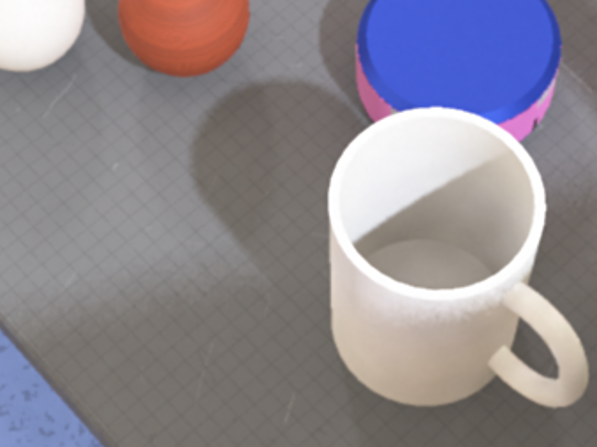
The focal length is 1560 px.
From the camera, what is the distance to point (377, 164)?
1.881ft

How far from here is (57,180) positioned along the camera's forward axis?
0.666 m

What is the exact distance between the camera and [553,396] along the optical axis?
0.569 m

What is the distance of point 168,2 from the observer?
25.19 inches

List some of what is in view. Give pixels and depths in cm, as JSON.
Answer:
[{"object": "can", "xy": [458, 44], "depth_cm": 64.9}, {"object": "ball", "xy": [18, 6], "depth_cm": 64.4}]

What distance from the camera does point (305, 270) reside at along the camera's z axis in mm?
644
